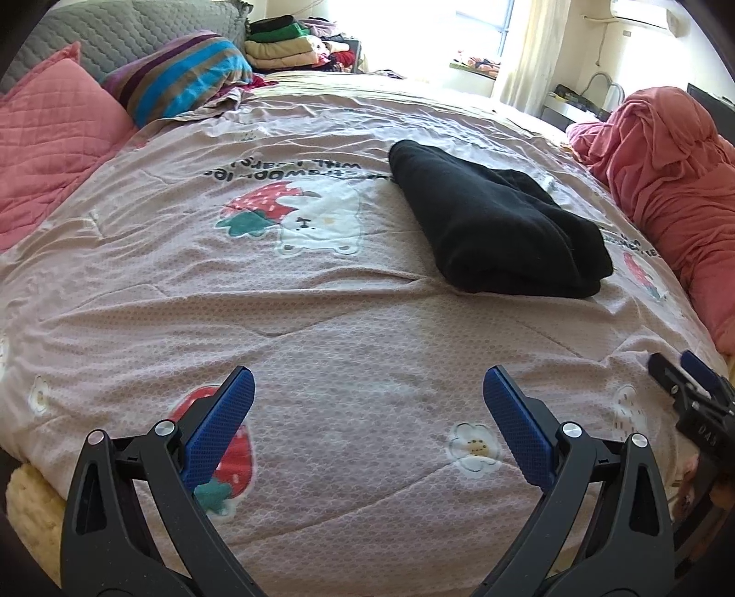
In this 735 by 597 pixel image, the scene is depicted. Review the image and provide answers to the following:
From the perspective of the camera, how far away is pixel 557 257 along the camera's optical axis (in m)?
0.200

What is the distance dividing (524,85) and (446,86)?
0.850 m

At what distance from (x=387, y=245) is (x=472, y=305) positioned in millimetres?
93

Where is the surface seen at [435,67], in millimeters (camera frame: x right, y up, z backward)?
(663, 2179, -2030)

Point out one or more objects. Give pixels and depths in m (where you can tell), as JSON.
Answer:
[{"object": "pink strawberry-print bedspread", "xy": [322, 322], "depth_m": 0.180}, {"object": "black garment", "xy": [496, 225], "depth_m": 0.191}, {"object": "rumpled salmon blanket", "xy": [666, 184]}, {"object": "striped pillow", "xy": [184, 74]}]

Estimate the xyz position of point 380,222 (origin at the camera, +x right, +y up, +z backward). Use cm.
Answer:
(1.4, 7.0, -27.8)

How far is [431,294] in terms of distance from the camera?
213 mm

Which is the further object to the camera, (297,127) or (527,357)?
(297,127)

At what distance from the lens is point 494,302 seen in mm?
213

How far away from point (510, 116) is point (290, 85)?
103.9 centimetres

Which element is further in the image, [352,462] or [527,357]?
[527,357]

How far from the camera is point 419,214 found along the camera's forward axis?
262 mm

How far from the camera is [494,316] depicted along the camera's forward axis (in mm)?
203

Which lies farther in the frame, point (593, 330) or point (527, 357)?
point (593, 330)

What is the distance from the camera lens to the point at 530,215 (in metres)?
0.209

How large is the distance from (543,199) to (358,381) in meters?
0.315

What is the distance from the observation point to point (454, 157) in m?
0.335

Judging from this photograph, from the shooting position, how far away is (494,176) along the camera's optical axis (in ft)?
1.032
